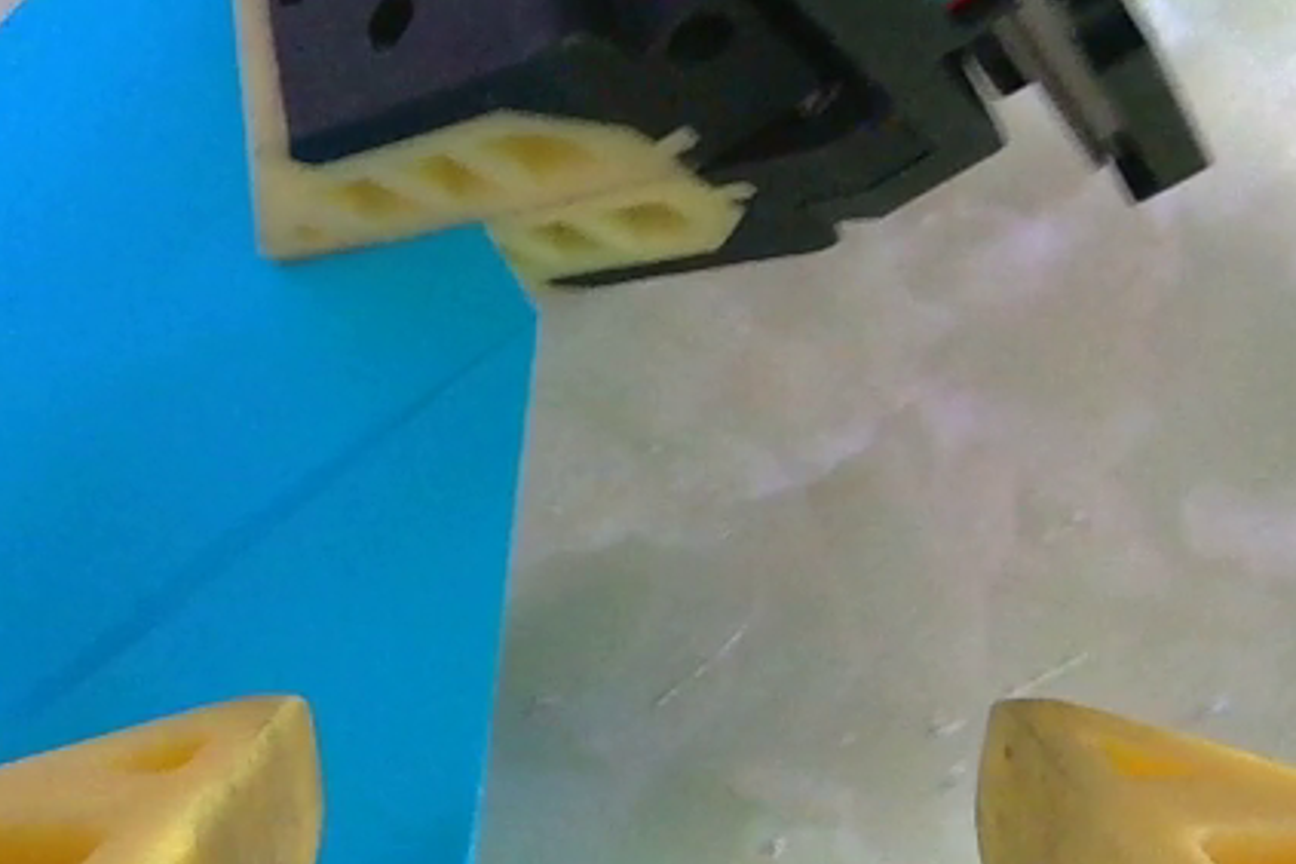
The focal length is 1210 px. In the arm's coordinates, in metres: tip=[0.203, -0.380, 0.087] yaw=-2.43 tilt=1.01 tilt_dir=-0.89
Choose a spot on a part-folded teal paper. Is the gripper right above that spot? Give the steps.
Part-folded teal paper: at (194, 470)
Going straight down, the gripper lands at: (616, 796)
Gap right in the picture ≈ -0.053 m
Gap up in the picture ≈ 0.032 m
Picture right, in the arm's axes = (cos(yaw), sin(yaw)) = (cos(-2.43), sin(-2.43)) = (-0.757, -0.653)
Picture up, in the arm's axes = (-sin(yaw), cos(yaw)) = (0.653, -0.757)
Move = gap right * picture right + gap up * picture up = -0.053 * (-0.757, -0.653) + 0.032 * (0.653, -0.757) = (0.061, 0.010) m
Goal = tip + move = (0.203, -0.380) + (0.061, 0.010) = (0.264, -0.370) m
Distance to move = sqrt(0.061^2 + 0.010^2) = 0.062 m
Lined up (within 0.02 m)? 0.062 >= 0.02, so no
